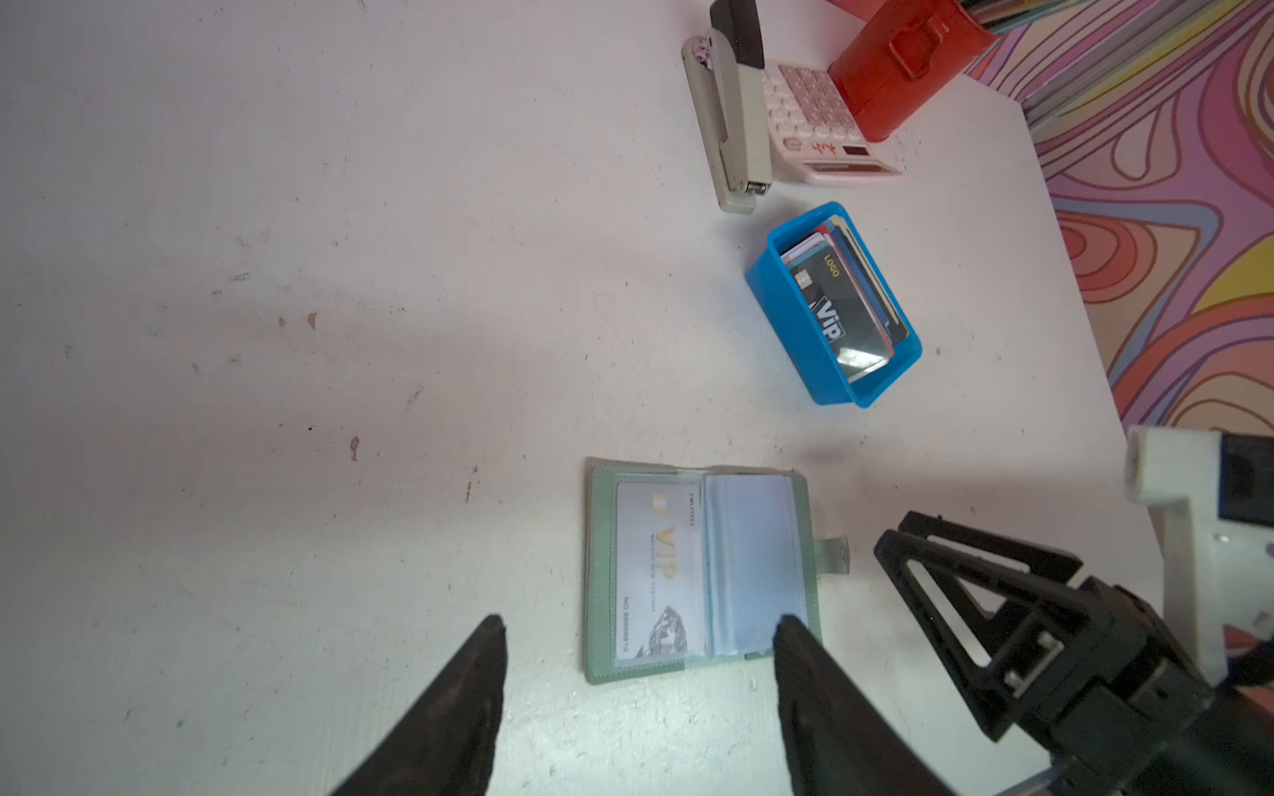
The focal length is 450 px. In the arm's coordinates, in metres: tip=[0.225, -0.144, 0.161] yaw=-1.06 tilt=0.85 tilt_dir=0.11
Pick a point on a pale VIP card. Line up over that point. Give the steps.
Pale VIP card: pixel (655, 570)
Where the gripper would land: (514, 586)
Error right in the picture ≈ 0.076 m
Error up in the picture ≈ 0.005 m
Picture right, in the arm's axes = (cos(yaw), sin(yaw)) = (cos(-1.06), sin(-1.06)) = (0.489, -0.872)
Picture up, in the arm's axes = (-sin(yaw), cos(yaw)) = (0.872, 0.489)
Move = error right × picture right + error up × picture up = 0.076 × (0.489, -0.872) + 0.005 × (0.872, 0.489) = (0.042, -0.064) m
Goal = tip + move = (0.225, -0.144) + (0.042, -0.064) = (0.267, -0.208) m
Distance to move = √(0.042² + (-0.064)²) = 0.077 m
Lined up before the move (within 0.02 m)? 0.077 ≥ 0.02, so no
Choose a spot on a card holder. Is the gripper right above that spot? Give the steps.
Card holder: pixel (697, 570)
Where the gripper would land: (514, 586)
Error right in the picture ≈ 0.102 m
Error up in the picture ≈ 0.005 m
Picture right, in the arm's axes = (cos(yaw), sin(yaw)) = (cos(-1.06), sin(-1.06)) = (0.489, -0.872)
Picture up, in the arm's axes = (-sin(yaw), cos(yaw)) = (0.872, 0.489)
Move = error right × picture right + error up × picture up = 0.102 × (0.489, -0.872) + 0.005 × (0.872, 0.489) = (0.054, -0.086) m
Goal = tip + move = (0.225, -0.144) + (0.054, -0.086) = (0.279, -0.230) m
Distance to move = √(0.054² + (-0.086)²) = 0.102 m
Lined up (within 0.02 m)? 0.102 ≥ 0.02, so no
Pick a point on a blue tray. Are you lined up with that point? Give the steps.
Blue tray: pixel (792, 331)
Where the gripper would land: (514, 586)
Error right in the picture ≈ 0.181 m
Error up in the picture ≈ 0.155 m
Picture right, in the arm's axes = (cos(yaw), sin(yaw)) = (cos(-1.06), sin(-1.06)) = (0.489, -0.872)
Picture up, in the arm's axes = (-sin(yaw), cos(yaw)) = (0.872, 0.489)
Move = error right × picture right + error up × picture up = 0.181 × (0.489, -0.872) + 0.155 × (0.872, 0.489) = (0.224, -0.082) m
Goal = tip + move = (0.225, -0.144) + (0.224, -0.082) = (0.449, -0.226) m
Distance to move = √(0.224² + (-0.082)²) = 0.239 m
Lined up (within 0.02 m)? 0.239 ≥ 0.02, so no
